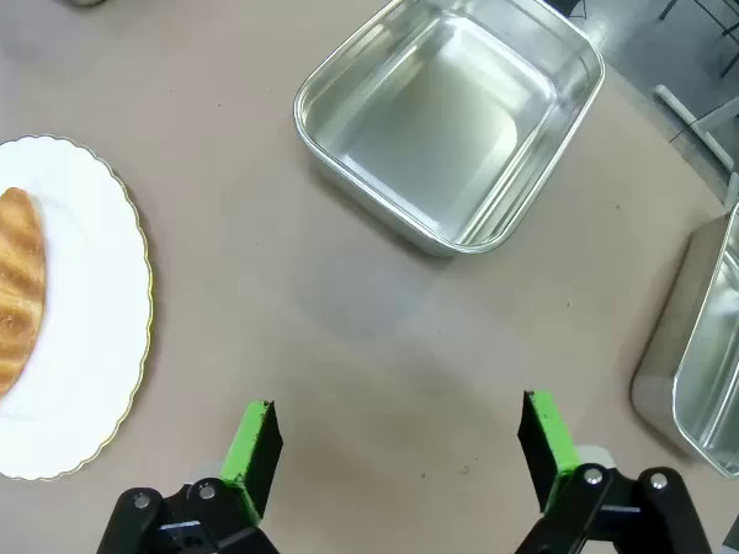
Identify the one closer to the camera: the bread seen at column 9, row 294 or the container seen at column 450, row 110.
bread
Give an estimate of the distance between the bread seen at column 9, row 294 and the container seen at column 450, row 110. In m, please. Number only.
0.297
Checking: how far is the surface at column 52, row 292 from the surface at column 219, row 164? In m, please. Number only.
0.132
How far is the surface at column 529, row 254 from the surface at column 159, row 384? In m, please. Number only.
0.239
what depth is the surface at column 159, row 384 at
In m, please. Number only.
0.232
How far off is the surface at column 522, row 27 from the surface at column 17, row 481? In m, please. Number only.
0.467
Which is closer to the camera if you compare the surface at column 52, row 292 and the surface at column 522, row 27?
surface at column 52, row 292
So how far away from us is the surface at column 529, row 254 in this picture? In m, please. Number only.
0.270
